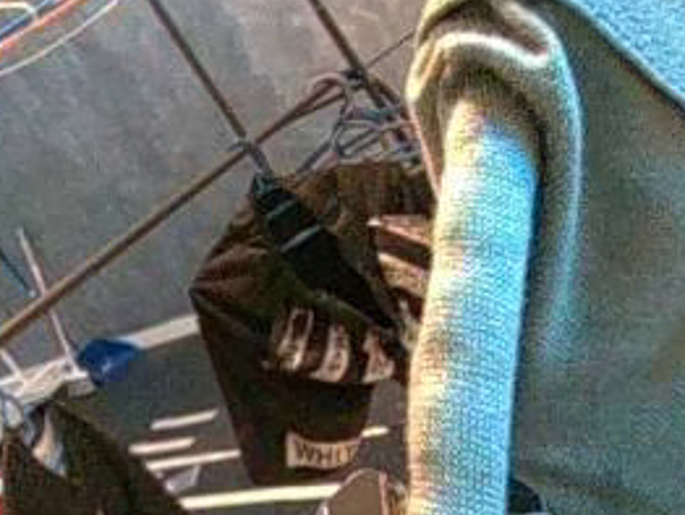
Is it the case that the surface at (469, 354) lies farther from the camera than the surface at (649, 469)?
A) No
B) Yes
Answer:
A) No
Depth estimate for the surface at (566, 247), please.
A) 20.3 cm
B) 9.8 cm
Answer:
B) 9.8 cm
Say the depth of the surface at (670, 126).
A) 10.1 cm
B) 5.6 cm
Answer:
A) 10.1 cm
